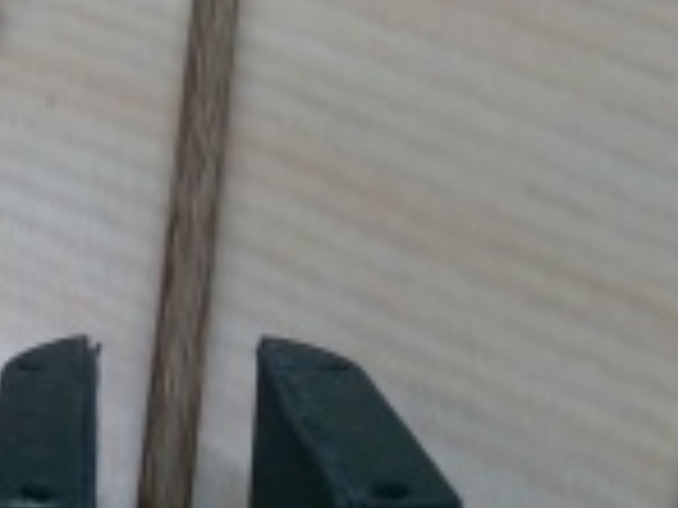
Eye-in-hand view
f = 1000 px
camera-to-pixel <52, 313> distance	12.7 cm
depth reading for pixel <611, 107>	16.3 cm
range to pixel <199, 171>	14.2 cm
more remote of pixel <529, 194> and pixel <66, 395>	Pixel <529, 194>
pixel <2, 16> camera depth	15.1 cm
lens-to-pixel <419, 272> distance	14.2 cm
